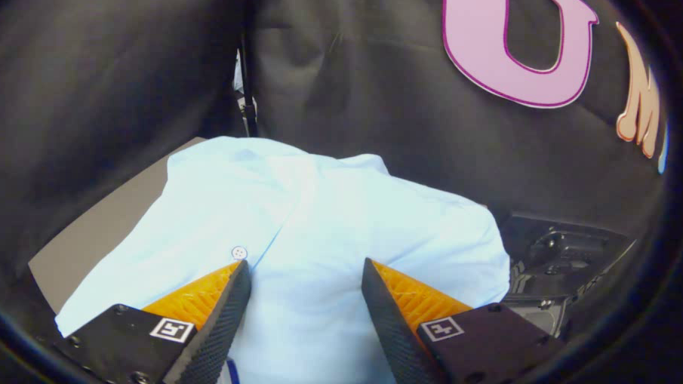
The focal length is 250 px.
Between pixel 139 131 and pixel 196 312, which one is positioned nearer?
pixel 196 312

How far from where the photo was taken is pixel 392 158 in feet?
1.65

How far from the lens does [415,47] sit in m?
0.33

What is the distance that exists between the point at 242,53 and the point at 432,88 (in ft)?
1.13

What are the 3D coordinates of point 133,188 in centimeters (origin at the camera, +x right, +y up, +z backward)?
(-25.4, -0.2, -22.7)

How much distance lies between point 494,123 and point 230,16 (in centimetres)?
48.1

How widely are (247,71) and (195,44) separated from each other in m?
0.17

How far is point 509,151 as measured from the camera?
381 millimetres

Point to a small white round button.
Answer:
[238, 253]

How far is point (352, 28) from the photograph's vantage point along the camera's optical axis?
0.32 metres

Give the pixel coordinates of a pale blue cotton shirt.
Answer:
(315, 228)

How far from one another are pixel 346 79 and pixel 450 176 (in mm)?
301

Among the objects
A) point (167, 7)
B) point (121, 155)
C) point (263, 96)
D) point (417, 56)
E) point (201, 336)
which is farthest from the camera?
point (263, 96)

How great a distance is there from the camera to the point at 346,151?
1.736ft

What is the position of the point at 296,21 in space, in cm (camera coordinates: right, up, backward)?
(-6.9, 33.4, -32.2)

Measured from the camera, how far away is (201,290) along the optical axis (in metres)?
0.10

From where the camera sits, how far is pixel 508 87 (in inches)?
11.97

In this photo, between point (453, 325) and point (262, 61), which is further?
point (262, 61)

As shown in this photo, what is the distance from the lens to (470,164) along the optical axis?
1.434 ft
